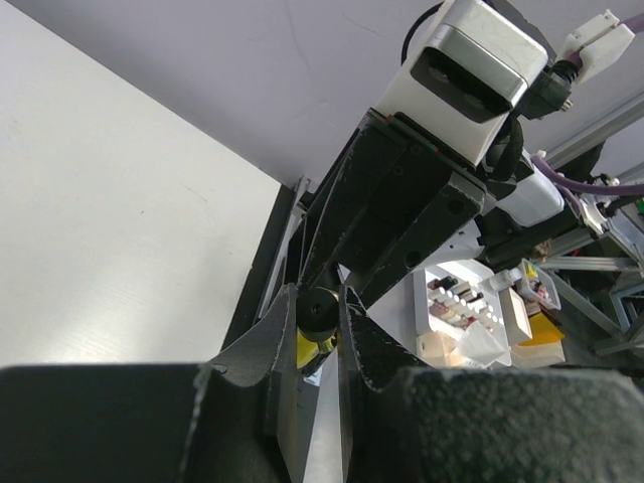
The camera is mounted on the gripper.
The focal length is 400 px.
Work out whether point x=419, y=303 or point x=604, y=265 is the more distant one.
The farther one is point x=604, y=265.
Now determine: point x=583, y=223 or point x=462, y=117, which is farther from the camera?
Looks like point x=583, y=223.
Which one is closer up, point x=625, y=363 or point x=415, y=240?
Should be point x=415, y=240.
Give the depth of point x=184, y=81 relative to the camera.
Roughly 28 inches.
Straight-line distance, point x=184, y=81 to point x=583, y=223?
It comes to 75 inches.
